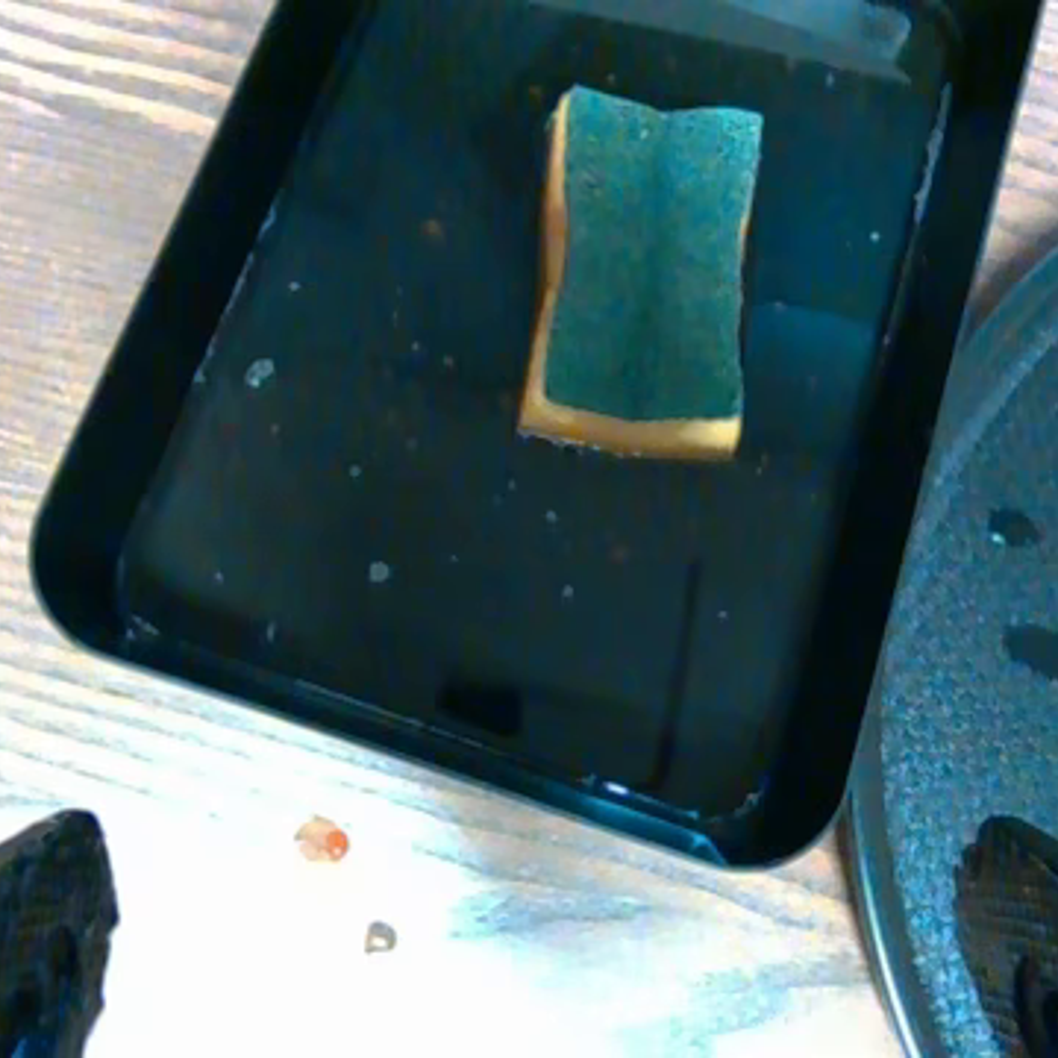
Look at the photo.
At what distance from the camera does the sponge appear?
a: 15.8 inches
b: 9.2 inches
b
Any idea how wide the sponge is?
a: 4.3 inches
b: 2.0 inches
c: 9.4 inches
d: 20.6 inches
b
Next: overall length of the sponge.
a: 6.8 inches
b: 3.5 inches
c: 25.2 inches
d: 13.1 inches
b
